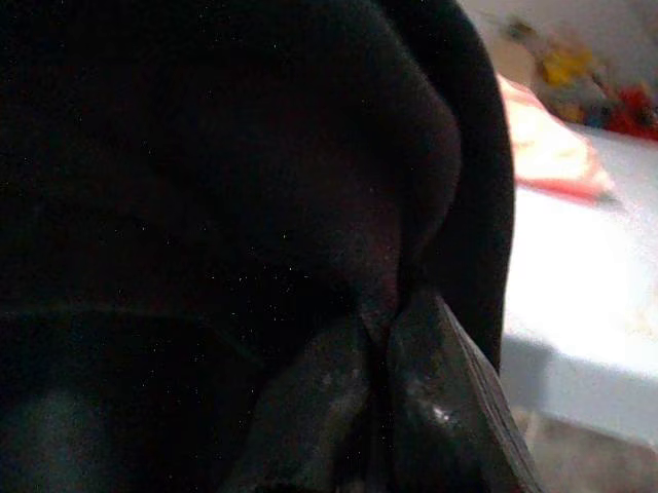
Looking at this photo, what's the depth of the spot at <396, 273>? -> About 7.6 centimeters from the camera.
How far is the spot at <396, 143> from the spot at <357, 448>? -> My estimate is 5.1 centimeters.
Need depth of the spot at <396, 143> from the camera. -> I'd estimate 7.5 centimeters.
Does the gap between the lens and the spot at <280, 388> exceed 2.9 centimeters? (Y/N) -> Y
